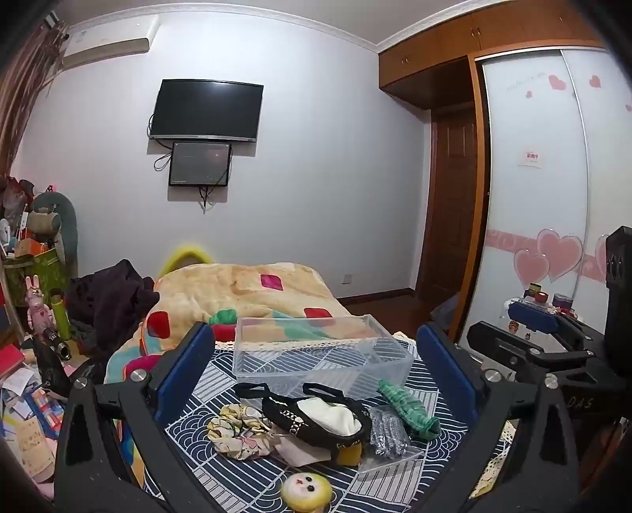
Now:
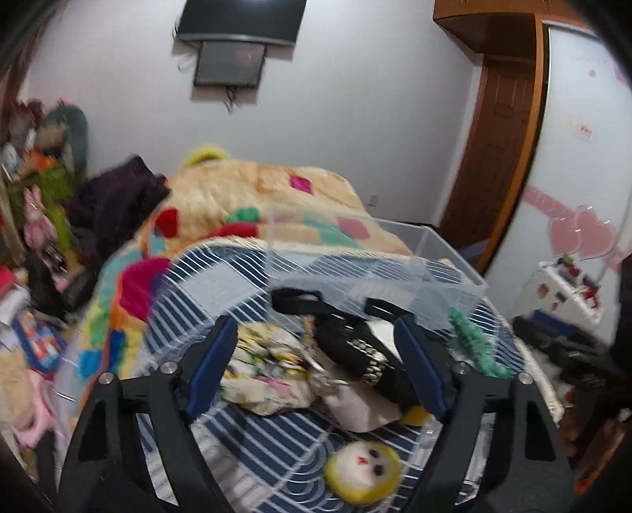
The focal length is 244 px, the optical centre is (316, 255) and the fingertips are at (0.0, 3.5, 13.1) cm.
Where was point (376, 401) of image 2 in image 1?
[305, 446]
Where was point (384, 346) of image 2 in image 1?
[304, 413]
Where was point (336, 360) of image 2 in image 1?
[275, 422]
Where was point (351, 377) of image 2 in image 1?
[286, 432]
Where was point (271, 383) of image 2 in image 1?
[244, 440]
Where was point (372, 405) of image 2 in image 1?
[303, 449]
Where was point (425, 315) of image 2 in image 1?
[367, 387]
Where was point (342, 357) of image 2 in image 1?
[277, 421]
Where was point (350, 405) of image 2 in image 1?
[288, 449]
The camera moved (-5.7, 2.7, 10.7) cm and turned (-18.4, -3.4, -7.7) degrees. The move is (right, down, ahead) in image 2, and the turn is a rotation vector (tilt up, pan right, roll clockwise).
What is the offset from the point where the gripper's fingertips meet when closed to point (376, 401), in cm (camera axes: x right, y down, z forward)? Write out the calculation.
Same point in image 1: (305, 446)
Lens distortion: too large to triangulate
Depth ~ 13.1 cm
Right of the camera ~ 3.8 cm
Down from the camera ~ 9.3 cm
Offset = (right, down, depth) - fingertips = (3.8, 9.3, 13.1) - (0.0, 3.5, 13.1) = (3.8, 5.8, 0.0) cm
Is that point where the fingertips would close? no
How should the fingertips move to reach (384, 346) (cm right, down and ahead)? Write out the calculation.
Same point in image 1: (304, 413)
Lens distortion: too large to triangulate
Depth ~ 14.0 cm
Right of the camera ~ 4.3 cm
Down from the camera ~ 5.7 cm
Offset = (right, down, depth) - fingertips = (4.3, 5.7, 14.0) - (0.0, 3.5, 13.1) = (4.3, 2.2, 0.9) cm
Is that point where the fingertips would close? no
